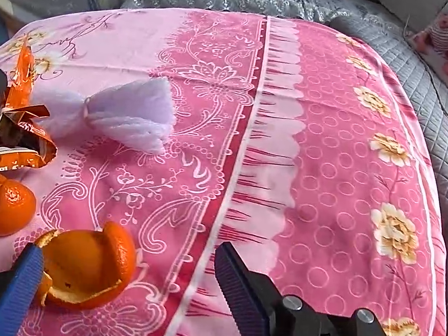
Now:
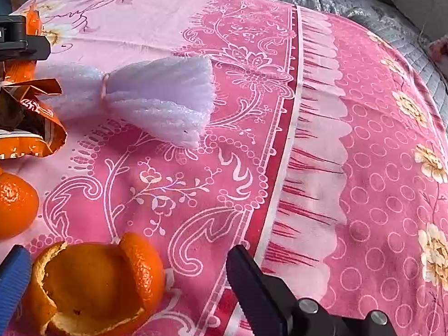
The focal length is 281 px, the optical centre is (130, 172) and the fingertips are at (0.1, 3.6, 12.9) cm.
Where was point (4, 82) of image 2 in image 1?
[5, 108]
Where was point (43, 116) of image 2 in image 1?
[37, 135]
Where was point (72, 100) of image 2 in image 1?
[60, 121]
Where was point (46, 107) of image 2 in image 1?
[39, 127]
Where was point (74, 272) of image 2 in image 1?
[66, 254]
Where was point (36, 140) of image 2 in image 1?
[33, 154]
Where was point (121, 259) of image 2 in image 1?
[104, 244]
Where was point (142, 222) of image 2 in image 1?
[119, 214]
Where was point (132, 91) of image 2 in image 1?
[108, 111]
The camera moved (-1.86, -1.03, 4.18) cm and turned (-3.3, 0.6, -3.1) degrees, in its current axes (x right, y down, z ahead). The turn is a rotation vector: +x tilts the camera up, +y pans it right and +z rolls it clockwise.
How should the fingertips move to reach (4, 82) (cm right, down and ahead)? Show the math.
Same point in image 1: (5, 108)
Lens distortion: too large to triangulate
Depth by eye ≈ 18.0 cm
Right of the camera ≈ -9.0 cm
Down from the camera ≈ -6.4 cm
From the fingertips = (right, down, depth) − fingertips = (-9.0, -6.4, 18.0) − (0.1, 3.6, 12.9) = (-9.1, -10.0, 5.1) cm
Between the fingers? no
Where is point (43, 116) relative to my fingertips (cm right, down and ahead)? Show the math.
Same point in image 1: (37, 135)
Lens distortion: small
With the camera's turn undone = (37, 135) rotated by (3.3, -0.6, 3.1) degrees = (35, 113)
Disparity in x = 35 − 43 = -8 px, too small to triangulate
Depth by eye ≈ 17.4 cm
Right of the camera ≈ -5.6 cm
Down from the camera ≈ -3.6 cm
From the fingertips = (right, down, depth) − fingertips = (-5.6, -3.6, 17.4) − (0.1, 3.6, 12.9) = (-5.7, -7.2, 4.5) cm
Between the fingers? no
